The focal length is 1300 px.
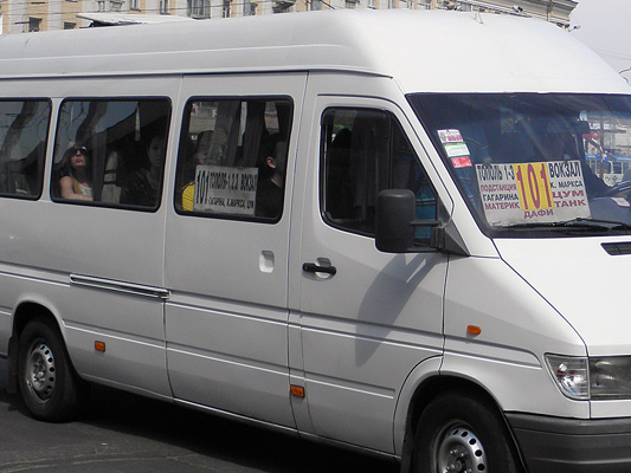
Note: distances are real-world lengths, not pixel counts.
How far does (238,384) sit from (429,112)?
1885mm

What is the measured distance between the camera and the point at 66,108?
8590 millimetres

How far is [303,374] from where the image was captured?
258 inches

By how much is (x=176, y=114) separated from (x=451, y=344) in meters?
2.63

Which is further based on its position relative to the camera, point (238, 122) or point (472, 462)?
point (238, 122)

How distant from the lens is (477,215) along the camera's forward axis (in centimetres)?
575

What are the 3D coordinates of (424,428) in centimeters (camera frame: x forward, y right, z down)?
(592, 50, 87)

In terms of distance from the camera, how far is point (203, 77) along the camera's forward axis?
7452mm

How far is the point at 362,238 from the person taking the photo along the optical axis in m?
6.24

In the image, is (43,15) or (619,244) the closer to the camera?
(619,244)

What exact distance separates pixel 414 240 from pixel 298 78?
133cm

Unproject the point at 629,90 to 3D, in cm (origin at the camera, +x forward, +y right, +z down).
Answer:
(680, 167, -78)

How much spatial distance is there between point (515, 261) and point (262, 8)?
237 feet

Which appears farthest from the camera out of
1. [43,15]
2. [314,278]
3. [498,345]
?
[43,15]

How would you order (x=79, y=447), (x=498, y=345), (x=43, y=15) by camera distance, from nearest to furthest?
(x=498, y=345) → (x=79, y=447) → (x=43, y=15)

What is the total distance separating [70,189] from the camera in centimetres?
838

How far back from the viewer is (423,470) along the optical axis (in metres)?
5.91

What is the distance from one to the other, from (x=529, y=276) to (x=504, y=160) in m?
0.72

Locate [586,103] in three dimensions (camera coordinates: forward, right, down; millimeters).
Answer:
(6412, 1353, -665)

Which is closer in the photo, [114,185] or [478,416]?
[478,416]

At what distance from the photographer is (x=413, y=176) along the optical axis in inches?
238

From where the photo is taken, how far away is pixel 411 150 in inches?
238

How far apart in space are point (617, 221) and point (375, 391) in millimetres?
1384
